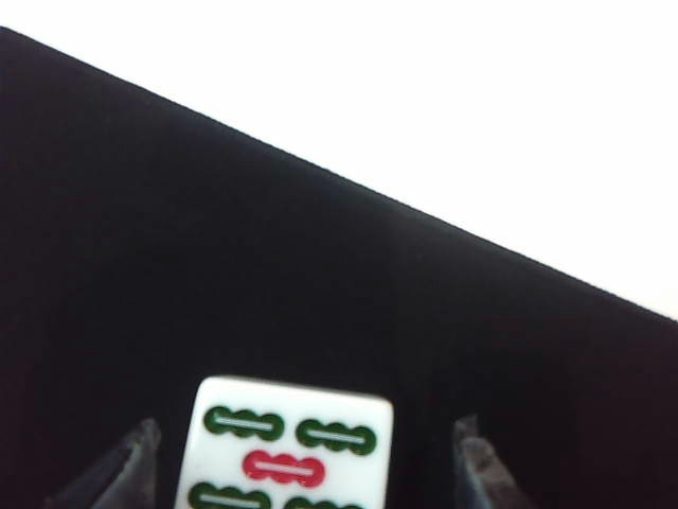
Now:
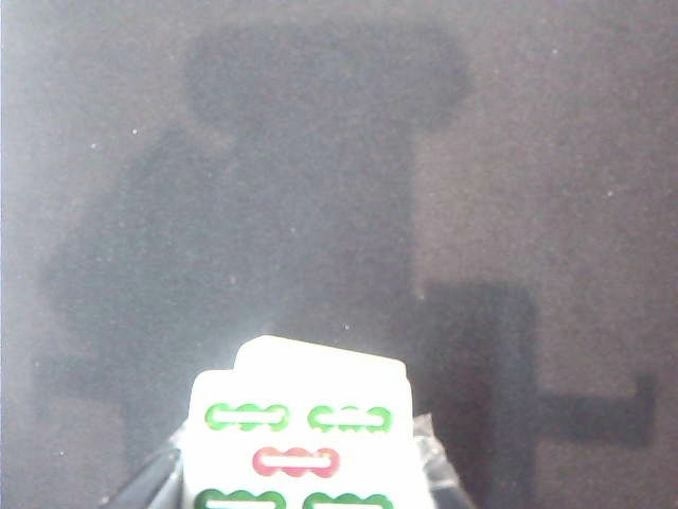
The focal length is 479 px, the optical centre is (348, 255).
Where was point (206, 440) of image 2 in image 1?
moved
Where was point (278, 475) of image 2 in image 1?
moved
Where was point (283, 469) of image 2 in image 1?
moved
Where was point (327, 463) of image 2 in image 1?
moved
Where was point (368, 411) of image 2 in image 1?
moved
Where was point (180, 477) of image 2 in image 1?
on the gripper
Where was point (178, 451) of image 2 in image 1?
on the gripper
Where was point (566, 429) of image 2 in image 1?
out of view
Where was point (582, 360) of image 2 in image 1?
out of view
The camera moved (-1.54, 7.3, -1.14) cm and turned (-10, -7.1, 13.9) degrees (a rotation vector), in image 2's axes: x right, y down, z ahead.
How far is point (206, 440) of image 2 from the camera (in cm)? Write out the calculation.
In image 1: it moved, so can't triangulate
Depth by eye ~ 9.4 cm
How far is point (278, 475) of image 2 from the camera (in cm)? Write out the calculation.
In image 1: it moved, so can't triangulate
Depth by eye ~ 9.4 cm
